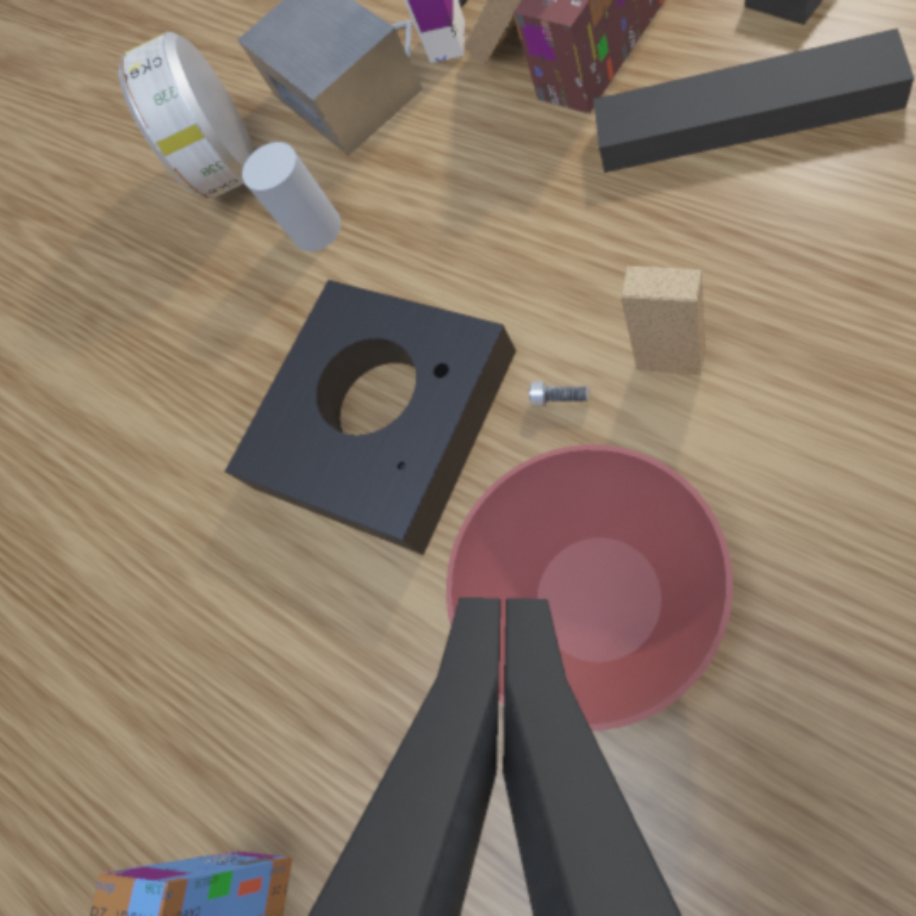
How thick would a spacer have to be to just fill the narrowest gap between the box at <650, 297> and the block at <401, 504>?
6.2 cm
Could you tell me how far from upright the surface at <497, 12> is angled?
0 deg
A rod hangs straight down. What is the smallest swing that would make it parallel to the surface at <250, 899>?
0 deg
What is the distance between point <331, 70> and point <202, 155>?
8.6 cm
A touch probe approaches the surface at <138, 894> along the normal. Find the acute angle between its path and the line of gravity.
0 deg
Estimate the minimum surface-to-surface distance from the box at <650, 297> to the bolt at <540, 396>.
2.4 cm
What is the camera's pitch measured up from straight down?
28 deg
